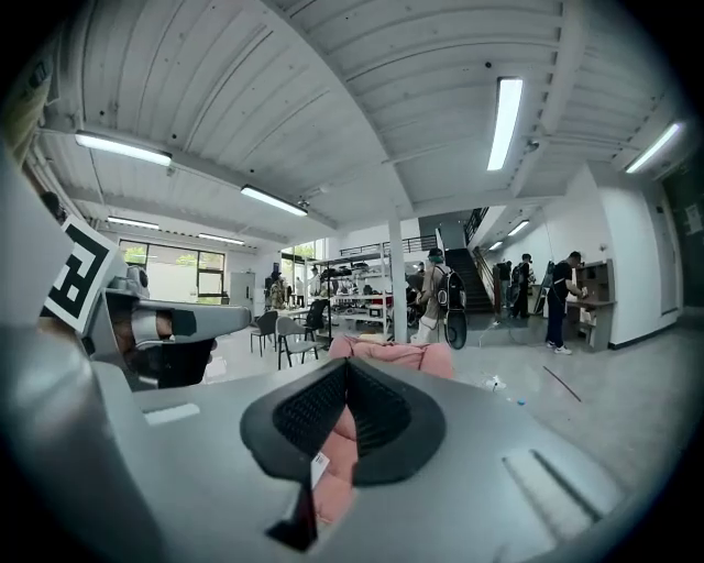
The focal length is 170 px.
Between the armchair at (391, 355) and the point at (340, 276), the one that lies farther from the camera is the point at (340, 276).
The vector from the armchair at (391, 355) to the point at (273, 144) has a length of 7.7 feet.
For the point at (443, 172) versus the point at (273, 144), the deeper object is the point at (443, 172).
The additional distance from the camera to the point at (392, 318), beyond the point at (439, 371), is 8.4 feet.
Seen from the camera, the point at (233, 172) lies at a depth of 6.0 feet.
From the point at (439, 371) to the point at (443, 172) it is 8.9 feet.
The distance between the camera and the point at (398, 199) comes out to 9.7 feet.
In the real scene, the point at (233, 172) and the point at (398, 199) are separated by 9.2 feet, point to point.
